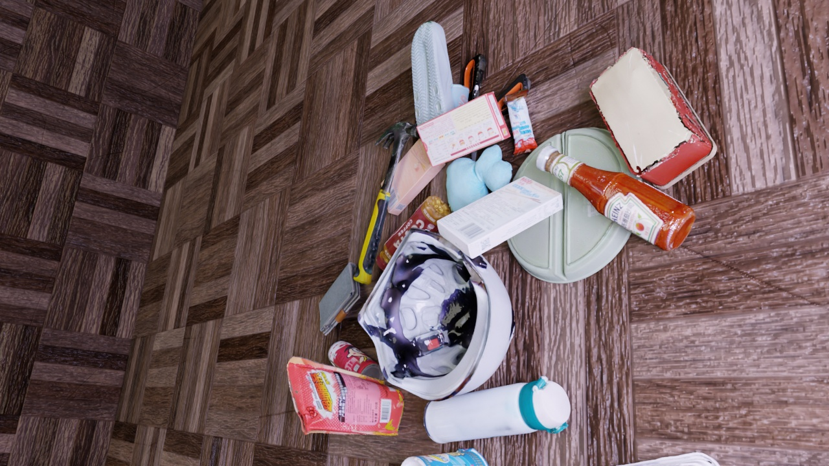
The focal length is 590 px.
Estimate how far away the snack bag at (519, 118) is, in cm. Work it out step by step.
Edges: (515, 92), (526, 152)
Physical span ≈ 9.7 cm
Span in the image = √((526 - 515)² + (152 - 92)²) = 61 px
Depth = focal length · physical span / span in the image = 590 · 9.7 / 61 = 93.8 cm
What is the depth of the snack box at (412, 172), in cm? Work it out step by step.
Edges: (442, 163), (393, 214)
Physical span ≈ 13.8 cm
Span in the image = √((442 - 393)² + (214 - 163)²) = 71 px
Depth = focal length · physical span / span in the image = 590 · 13.8 / 71 = 114.7 cm
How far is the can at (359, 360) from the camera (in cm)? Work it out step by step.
Edges: (327, 352), (380, 369)
Physical span ≈ 10.5 cm
Span in the image = √((380 - 327)² + (369 - 352)²) = 56 px
Depth = focal length · physical span / span in the image = 590 · 10.5 / 56 = 110.6 cm
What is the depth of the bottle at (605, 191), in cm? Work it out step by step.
Edges: (538, 152), (688, 234)
Physical span ≈ 21.1 cm
Span in the image = √((688 - 538)² + (234 - 152)²) = 171 px
Depth = focal length · physical span / span in the image = 590 · 21.1 / 171 = 72.8 cm
